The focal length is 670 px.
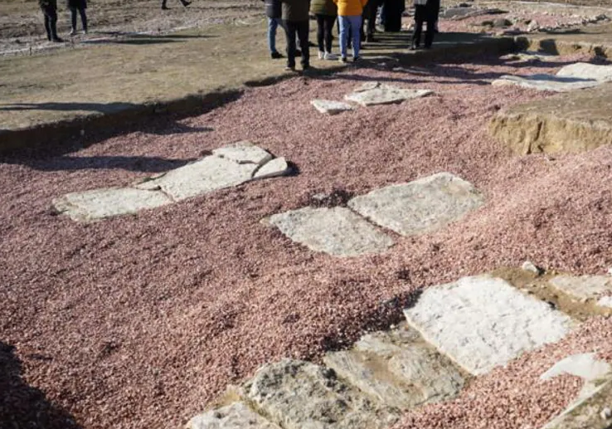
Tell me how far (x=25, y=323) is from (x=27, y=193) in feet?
8.01

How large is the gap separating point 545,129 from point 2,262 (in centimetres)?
531

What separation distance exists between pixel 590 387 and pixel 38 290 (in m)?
3.83

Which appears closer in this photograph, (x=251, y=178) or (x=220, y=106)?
(x=251, y=178)

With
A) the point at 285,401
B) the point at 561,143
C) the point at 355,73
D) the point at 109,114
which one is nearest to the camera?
the point at 285,401

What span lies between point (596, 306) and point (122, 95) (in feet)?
22.8

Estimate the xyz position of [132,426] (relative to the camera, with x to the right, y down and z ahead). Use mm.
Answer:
(-918, 1118, 3609)

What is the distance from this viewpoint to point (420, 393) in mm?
3673

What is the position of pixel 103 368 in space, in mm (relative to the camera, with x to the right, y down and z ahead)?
(-1214, 923, 4085)

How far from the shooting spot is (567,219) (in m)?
5.10

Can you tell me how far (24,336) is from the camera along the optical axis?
4492mm

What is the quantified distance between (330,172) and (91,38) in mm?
8769

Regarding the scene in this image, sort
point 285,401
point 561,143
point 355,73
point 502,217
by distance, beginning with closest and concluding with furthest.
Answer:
point 285,401 < point 502,217 < point 561,143 < point 355,73

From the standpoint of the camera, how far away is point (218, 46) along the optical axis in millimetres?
12714

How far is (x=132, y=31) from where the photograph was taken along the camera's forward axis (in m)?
14.7

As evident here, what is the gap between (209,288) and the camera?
197 inches

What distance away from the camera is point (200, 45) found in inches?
508

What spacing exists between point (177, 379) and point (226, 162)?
144 inches

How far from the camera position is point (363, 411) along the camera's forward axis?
3.51m

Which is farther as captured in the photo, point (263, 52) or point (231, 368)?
point (263, 52)

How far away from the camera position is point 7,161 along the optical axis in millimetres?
7487

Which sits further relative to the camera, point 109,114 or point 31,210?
point 109,114

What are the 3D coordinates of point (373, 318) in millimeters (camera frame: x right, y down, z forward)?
(437, 669, 4353)
